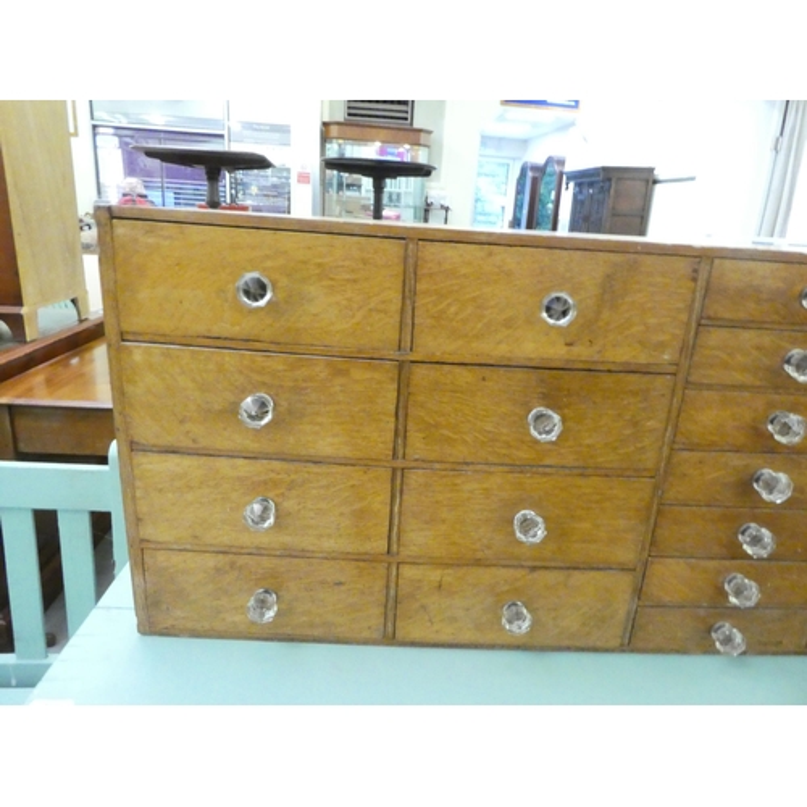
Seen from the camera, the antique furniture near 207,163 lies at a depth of 2.98 m.
